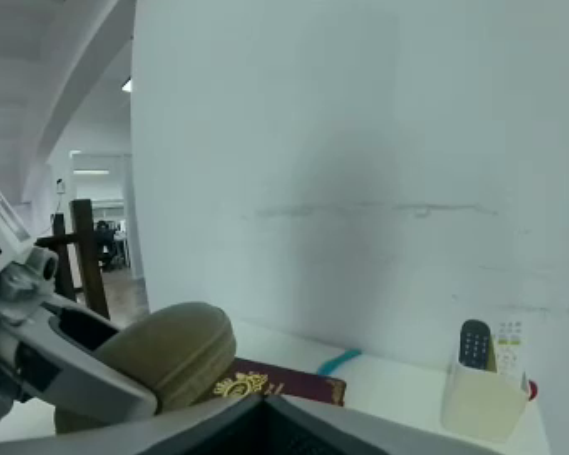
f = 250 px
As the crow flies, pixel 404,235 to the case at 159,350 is 40 centimeters.
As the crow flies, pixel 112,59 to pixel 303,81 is 157 centimeters.
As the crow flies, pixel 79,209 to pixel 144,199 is 123 centimeters.
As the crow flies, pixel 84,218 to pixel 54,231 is 132 centimeters.
